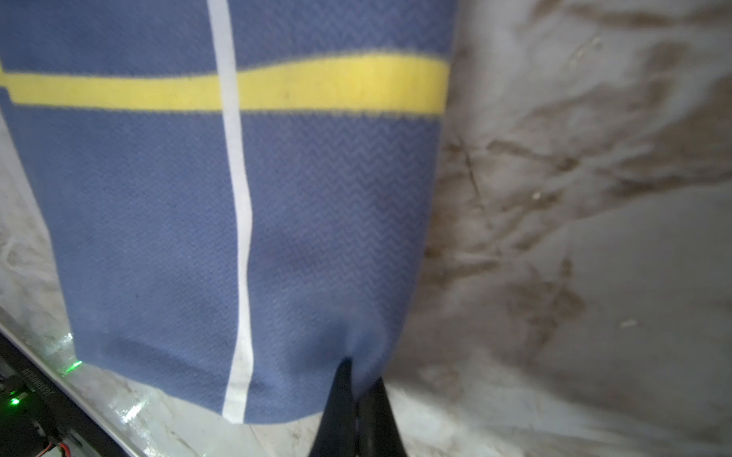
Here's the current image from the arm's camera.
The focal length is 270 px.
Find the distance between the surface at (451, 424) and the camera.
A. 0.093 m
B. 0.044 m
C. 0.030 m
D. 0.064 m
A
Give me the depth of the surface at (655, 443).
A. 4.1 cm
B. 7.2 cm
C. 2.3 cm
B
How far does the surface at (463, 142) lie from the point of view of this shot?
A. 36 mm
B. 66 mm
B
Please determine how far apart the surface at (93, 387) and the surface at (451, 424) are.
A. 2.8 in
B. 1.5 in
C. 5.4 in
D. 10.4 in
D
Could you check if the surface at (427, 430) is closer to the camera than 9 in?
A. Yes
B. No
A
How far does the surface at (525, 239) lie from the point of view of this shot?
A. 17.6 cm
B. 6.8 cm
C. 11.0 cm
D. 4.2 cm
B
